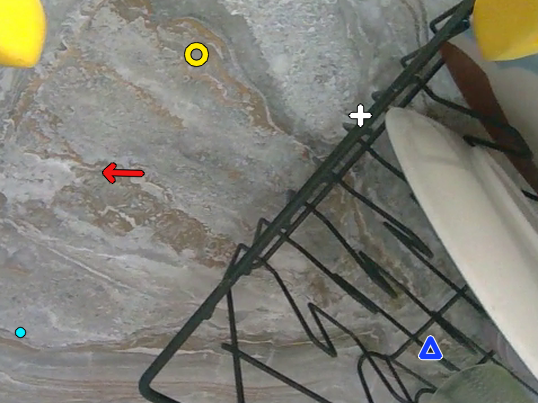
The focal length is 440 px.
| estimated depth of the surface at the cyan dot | 11.6 in |
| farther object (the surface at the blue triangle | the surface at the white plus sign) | the surface at the blue triangle |
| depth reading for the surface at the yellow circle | 10.0 in |
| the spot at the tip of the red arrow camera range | 10.5 in |
